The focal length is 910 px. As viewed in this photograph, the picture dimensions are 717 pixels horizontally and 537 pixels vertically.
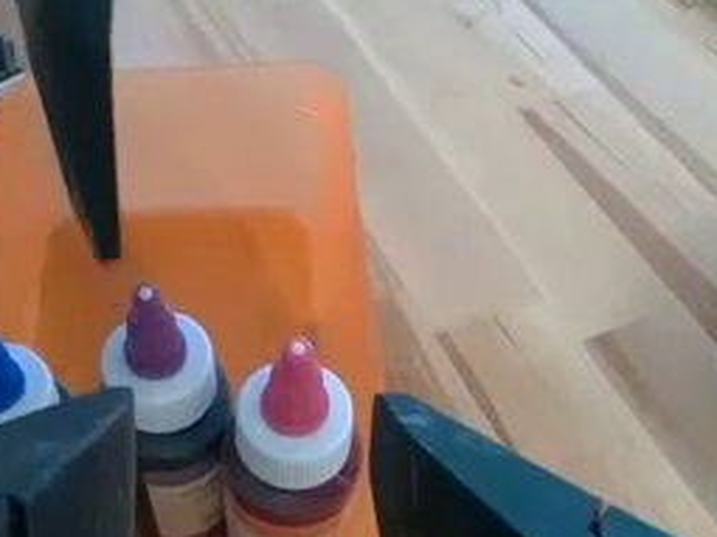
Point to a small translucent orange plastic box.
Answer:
(189, 299)

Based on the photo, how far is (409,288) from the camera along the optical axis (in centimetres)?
35.1

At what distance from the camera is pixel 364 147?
15.55 inches

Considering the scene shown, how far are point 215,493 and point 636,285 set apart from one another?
0.189m

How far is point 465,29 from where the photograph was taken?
1.473ft

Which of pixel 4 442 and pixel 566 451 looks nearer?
pixel 4 442

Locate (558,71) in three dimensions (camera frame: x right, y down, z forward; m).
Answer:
(0.087, -0.088, 0.434)

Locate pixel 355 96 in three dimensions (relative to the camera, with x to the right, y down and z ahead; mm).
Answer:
(-3, -77, 415)

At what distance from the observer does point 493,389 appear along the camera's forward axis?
0.327 metres

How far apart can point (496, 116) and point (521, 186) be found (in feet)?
0.137

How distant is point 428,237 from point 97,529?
0.293 meters

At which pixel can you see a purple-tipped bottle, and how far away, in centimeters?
(156, 380), 20.5 centimeters

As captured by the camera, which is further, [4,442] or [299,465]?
[299,465]

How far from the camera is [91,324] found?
32.4 centimetres

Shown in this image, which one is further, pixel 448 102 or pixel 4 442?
pixel 448 102

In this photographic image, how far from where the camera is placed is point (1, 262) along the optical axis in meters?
0.294

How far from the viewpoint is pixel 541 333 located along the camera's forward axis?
34.4cm

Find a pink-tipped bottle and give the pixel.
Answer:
(293, 417)

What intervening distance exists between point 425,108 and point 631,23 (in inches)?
4.57

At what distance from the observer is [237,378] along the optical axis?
1.043ft
